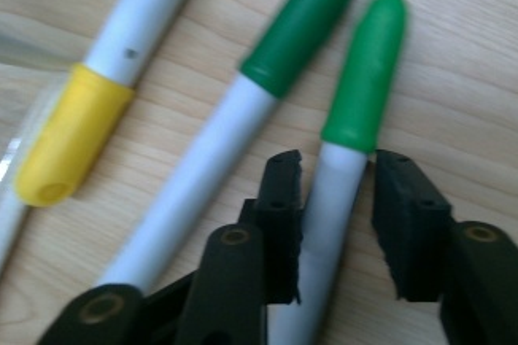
**Question:** What is the depth value of the yellow-capped marker?
**Answer:** Along the camera's viewing axis, the yellow-capped marker is 10.6 cm out.

**Question:** The yellow-capped marker — how long is it?
**Answer:** The real-world length of the yellow-capped marker comes to approximately 4.6 cm.

